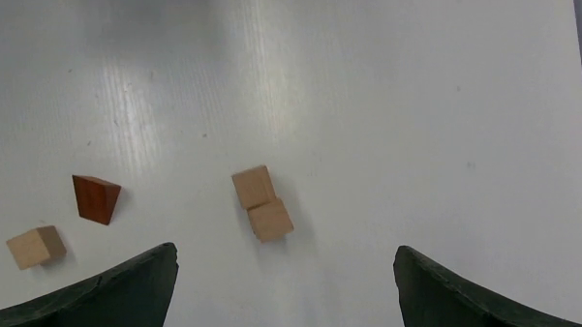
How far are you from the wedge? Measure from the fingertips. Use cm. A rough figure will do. 27 cm.
